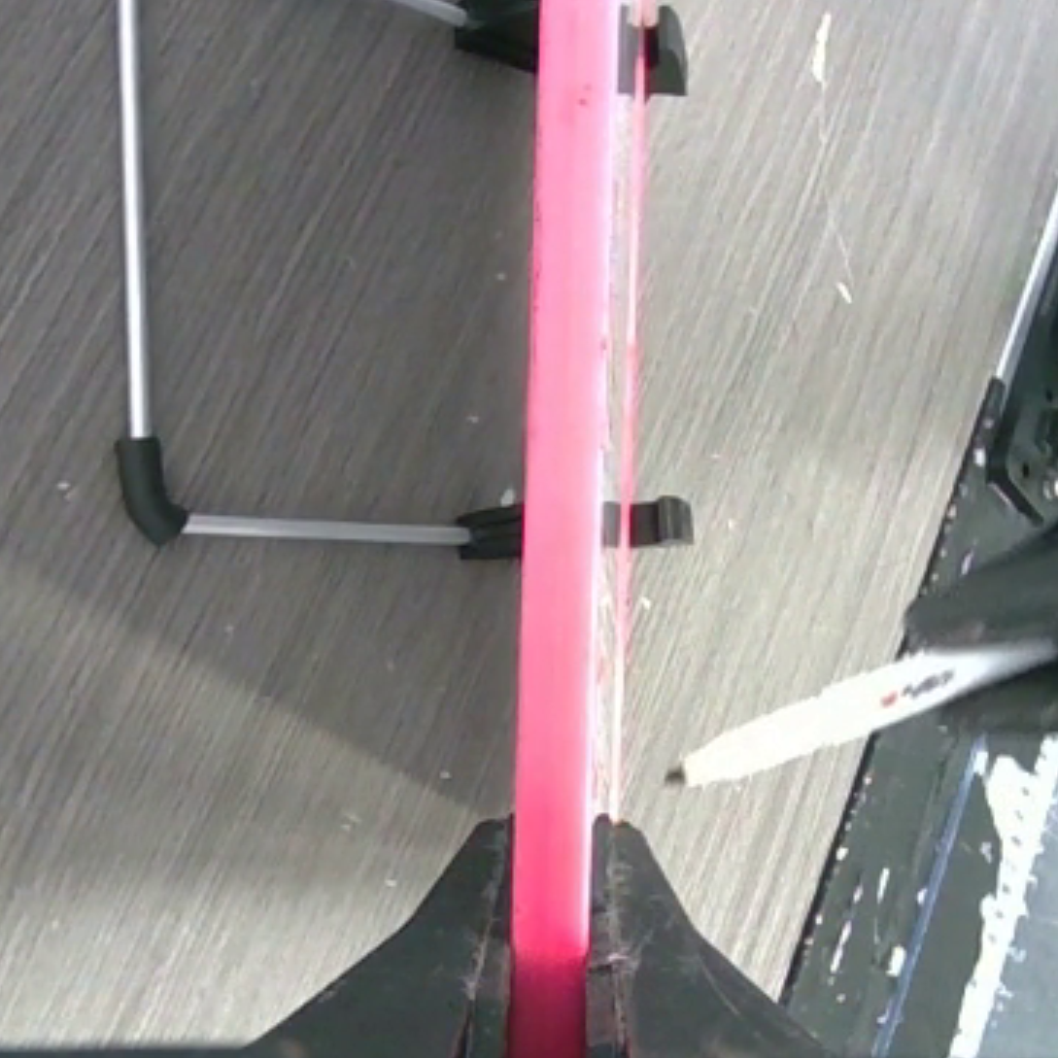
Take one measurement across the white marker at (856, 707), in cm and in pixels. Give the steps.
True span: about 6.9 cm
Endpoints: (670, 783), (1013, 644)
Span in pixels = sqrt((1013 - 670)^2 + (783 - 644)^2) = 370 px
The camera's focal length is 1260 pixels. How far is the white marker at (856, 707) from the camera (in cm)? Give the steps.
Distance from the camera = focal length * true span / span in pixels = 1260 * 6.9 / 370 = 23.5 cm
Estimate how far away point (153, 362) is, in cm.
30.9
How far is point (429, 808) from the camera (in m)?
0.364
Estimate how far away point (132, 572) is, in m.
0.307
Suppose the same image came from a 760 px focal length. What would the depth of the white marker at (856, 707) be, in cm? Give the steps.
Distance from the camera = focal length * true span / span in pixels = 760 * 6.9 / 370 = 14.2 cm
